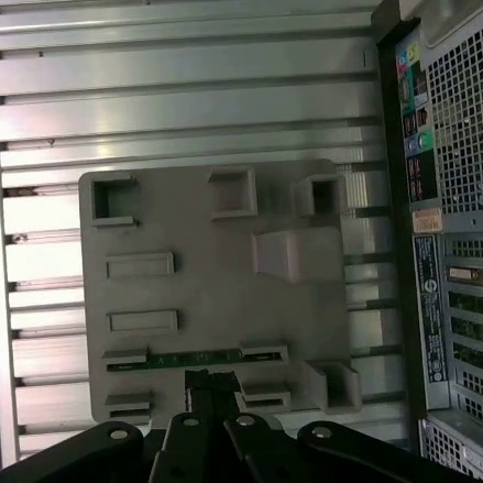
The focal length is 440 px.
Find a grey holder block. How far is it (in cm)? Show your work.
Location: (332, 384)
Edges: (306, 389), (360, 384)
Size in the image = √((360 − 306)² + (389 − 384)²) = 54 px
Real size ≈ 4.3 cm
Depth = focal length × real size / size in the image = 440 × 4.3 / 54 = 35.0 cm
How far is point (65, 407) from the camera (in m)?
0.362
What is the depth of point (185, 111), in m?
0.373
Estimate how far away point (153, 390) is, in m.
0.356
